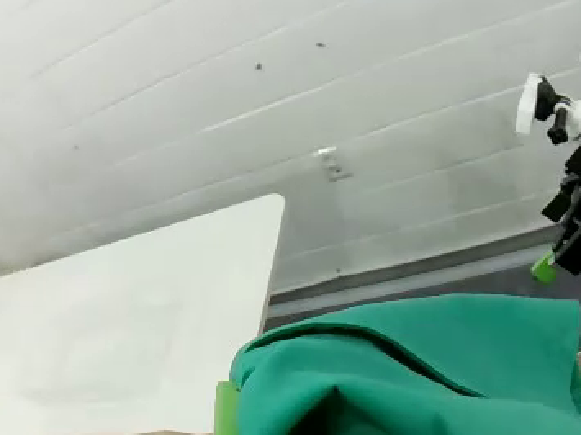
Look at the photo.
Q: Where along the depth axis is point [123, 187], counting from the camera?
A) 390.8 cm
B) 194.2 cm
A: B
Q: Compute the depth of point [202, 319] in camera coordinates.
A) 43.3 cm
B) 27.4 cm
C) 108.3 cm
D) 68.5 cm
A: C
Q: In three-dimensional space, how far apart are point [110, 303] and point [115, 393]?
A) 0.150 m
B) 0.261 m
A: B
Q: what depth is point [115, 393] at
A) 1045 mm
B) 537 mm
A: A
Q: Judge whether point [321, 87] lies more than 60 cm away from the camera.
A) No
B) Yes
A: B
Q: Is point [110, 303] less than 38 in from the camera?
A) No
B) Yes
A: A
